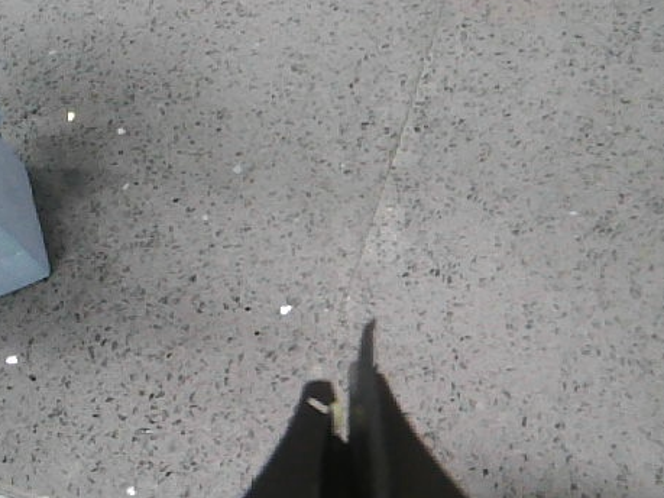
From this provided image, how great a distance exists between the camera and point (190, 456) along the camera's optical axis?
0.789 feet

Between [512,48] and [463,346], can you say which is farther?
[512,48]

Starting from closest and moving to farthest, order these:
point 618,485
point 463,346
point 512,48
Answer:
point 618,485
point 463,346
point 512,48

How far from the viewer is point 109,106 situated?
0.320 metres

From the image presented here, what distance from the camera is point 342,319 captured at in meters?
0.257

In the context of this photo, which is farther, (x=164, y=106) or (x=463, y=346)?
(x=164, y=106)

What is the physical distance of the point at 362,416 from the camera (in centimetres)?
9.8

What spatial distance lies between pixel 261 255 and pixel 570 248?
115 mm

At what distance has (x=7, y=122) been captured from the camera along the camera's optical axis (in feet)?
1.058

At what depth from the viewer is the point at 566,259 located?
0.846 ft

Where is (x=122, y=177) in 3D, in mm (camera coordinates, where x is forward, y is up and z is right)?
(300, 30, -88)

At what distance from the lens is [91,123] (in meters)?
0.316

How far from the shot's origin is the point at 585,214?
265 millimetres

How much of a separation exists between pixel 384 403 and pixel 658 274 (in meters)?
0.184

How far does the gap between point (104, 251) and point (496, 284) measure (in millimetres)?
152

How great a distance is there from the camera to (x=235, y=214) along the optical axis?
0.933 ft

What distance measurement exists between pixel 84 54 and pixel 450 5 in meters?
0.173

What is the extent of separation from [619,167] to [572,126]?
25 mm

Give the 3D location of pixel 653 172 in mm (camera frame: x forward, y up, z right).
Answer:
(271, 29, 122)

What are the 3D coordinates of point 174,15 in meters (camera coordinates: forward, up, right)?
(0.343, 0.113, -0.076)

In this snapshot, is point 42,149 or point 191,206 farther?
point 42,149

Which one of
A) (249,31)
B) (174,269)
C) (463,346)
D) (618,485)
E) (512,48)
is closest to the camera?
(618,485)

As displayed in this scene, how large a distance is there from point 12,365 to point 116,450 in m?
0.055
